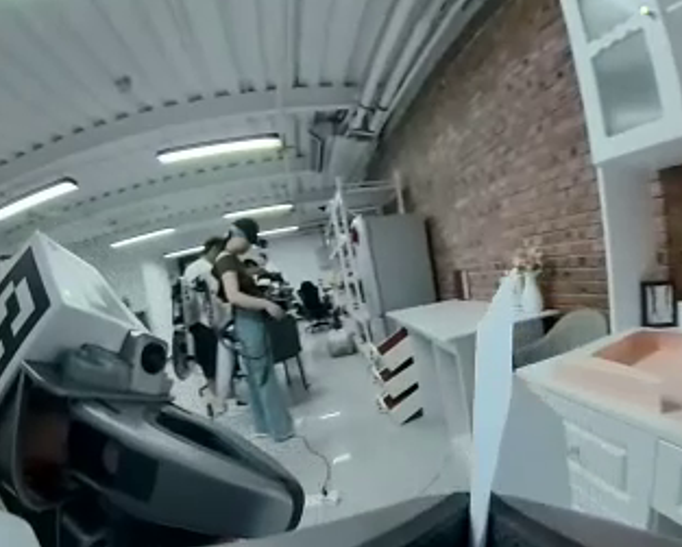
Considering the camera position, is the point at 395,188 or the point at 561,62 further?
the point at 395,188

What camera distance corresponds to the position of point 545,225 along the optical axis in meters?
1.362

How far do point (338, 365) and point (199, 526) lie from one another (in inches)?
155.24

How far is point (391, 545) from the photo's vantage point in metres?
0.061

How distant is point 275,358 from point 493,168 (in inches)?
92.74

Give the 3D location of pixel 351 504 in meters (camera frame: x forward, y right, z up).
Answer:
(1.406, -0.023, -1.098)

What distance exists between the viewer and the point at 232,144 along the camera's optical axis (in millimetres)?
3489

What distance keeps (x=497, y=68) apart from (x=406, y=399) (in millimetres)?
2089

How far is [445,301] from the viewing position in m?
2.457

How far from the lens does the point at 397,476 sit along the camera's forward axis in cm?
152.3

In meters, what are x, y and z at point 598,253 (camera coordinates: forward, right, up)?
(1.050, 0.991, 0.122)

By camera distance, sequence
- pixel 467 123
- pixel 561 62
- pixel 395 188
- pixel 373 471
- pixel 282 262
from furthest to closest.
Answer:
pixel 282 262
pixel 395 188
pixel 467 123
pixel 373 471
pixel 561 62

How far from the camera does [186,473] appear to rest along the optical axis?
0.120m

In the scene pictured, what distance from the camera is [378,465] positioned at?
167.7 cm

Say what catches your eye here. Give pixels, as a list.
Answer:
- paper [486, 423]

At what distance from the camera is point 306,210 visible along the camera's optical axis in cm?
482.3

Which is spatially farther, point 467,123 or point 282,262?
point 282,262

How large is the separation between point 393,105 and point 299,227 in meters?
2.291
